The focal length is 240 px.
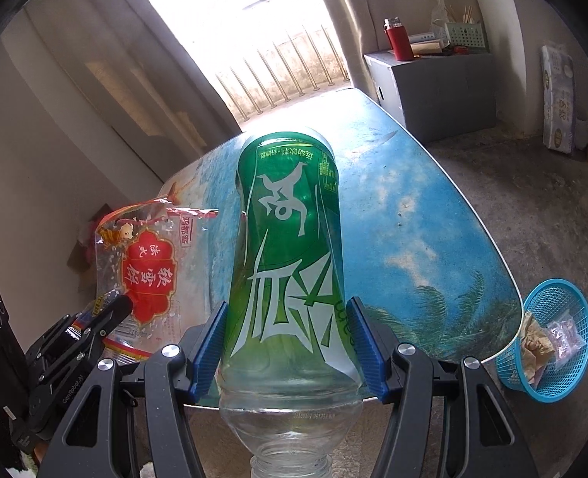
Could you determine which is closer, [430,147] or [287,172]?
[287,172]

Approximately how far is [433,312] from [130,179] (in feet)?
4.669

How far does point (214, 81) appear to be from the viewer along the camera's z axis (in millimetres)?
1803

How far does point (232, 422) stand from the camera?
7.1 centimetres

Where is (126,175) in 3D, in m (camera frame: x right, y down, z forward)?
(-0.918, -0.358, 1.046)

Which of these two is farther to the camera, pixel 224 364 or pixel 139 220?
pixel 139 220

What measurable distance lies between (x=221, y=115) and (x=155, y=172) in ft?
1.927

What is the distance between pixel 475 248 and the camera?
0.170m

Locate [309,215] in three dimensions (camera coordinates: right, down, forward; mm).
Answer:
(7, -11, 113)

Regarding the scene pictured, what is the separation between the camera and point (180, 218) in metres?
0.177

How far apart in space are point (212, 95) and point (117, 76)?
619 millimetres

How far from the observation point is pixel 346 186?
28.4cm

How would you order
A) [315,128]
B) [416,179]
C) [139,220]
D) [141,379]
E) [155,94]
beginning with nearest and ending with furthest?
[141,379]
[139,220]
[416,179]
[315,128]
[155,94]

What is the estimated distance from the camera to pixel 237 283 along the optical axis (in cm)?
10.4

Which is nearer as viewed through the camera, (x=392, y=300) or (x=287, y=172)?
(x=287, y=172)

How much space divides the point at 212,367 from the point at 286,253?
2.24 inches

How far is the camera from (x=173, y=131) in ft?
3.454

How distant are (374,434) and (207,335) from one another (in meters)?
0.171

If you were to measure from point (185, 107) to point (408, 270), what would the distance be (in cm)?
121.1

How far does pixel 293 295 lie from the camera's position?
94 millimetres

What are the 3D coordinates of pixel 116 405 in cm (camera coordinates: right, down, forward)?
(-5.2, 4.8, 4.2)

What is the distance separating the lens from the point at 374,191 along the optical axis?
0.856ft

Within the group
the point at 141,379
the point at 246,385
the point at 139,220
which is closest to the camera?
the point at 141,379
